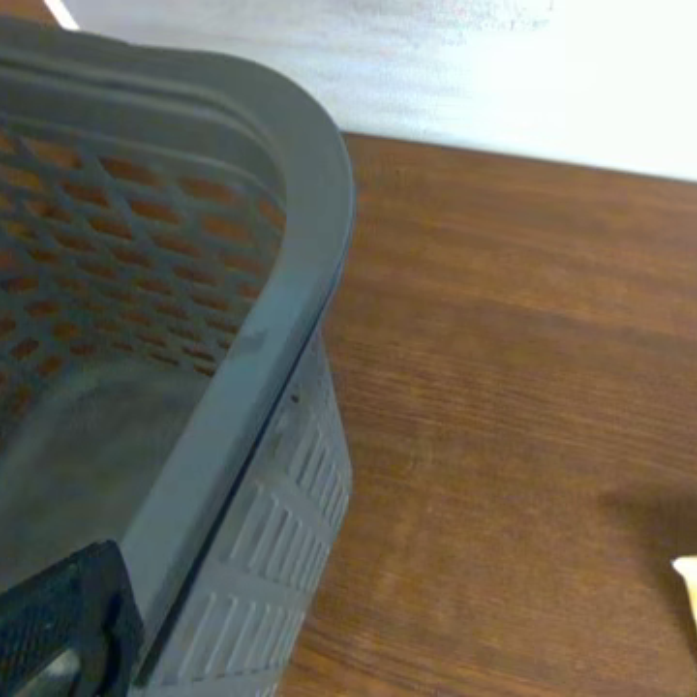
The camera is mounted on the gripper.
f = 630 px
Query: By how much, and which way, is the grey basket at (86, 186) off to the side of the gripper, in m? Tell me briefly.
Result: 0.160 m left, approximately.
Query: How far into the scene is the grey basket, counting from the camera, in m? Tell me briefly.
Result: 0.280 m, roughly.
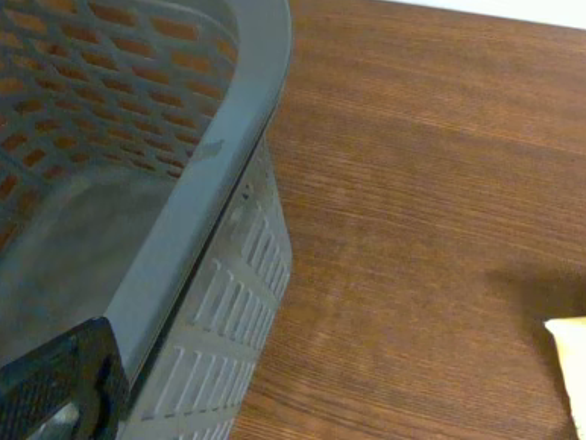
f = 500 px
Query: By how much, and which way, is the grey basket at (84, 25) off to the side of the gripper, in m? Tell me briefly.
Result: 0.151 m left, approximately.
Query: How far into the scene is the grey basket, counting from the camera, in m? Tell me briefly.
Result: 0.265 m, roughly.
